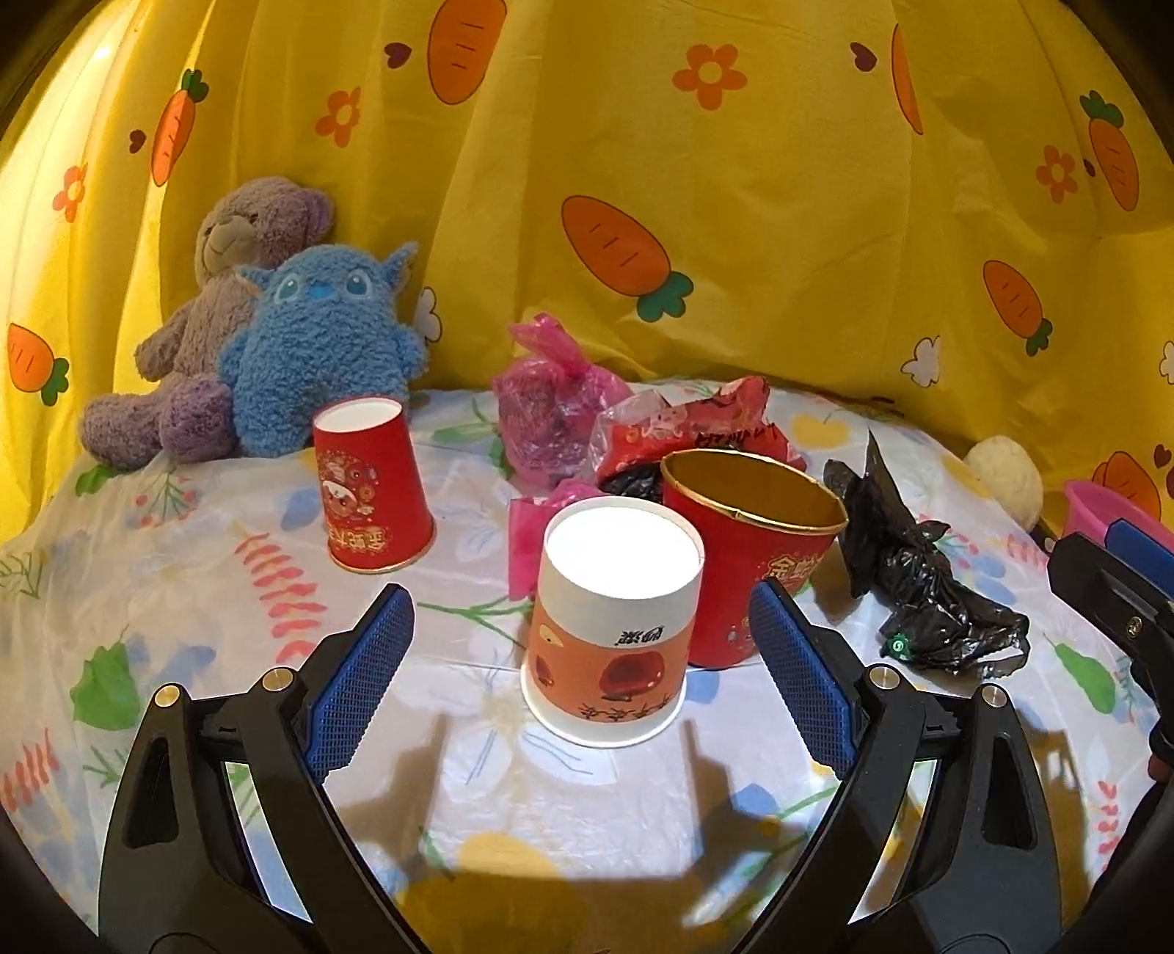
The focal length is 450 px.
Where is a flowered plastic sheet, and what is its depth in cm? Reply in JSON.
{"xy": [507, 836], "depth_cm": 11.5}
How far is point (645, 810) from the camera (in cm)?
12.7
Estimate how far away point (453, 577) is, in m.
0.234
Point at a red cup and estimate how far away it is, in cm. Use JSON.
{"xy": [381, 528], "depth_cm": 22.3}
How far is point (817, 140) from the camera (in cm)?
28.3
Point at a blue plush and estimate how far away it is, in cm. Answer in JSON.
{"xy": [323, 339], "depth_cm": 31.4}
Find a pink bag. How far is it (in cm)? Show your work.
Pixel: (552, 395)
Edge pixels: (503, 445), (584, 356)
Size in pixels = sqrt((584 - 503)^2 + (445 - 356)^2) = 120 px
Actual size ≈ 8.2 cm
Distance from the camera = focal length * actual size / size in pixels = 450 * 8.2 / 120 = 30.7 cm
